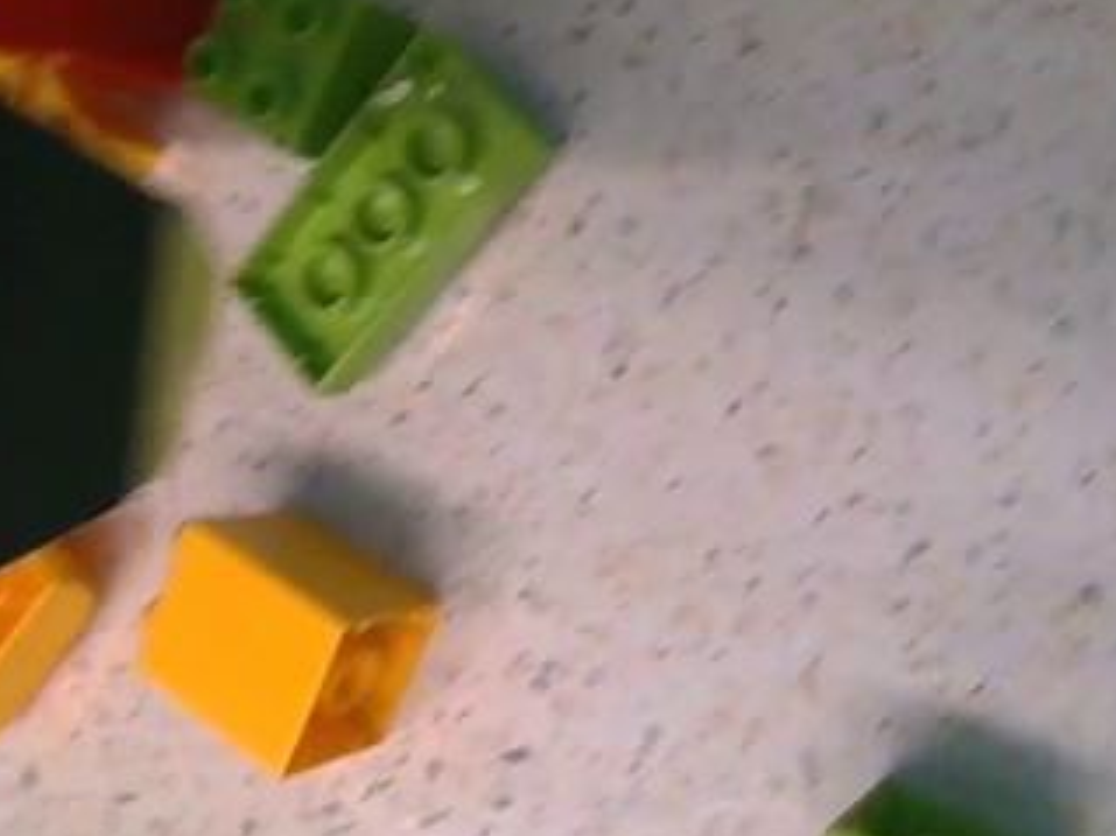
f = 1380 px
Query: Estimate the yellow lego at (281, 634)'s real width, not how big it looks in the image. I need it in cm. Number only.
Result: 4.9
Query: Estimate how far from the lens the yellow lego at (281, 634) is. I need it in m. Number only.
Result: 0.235
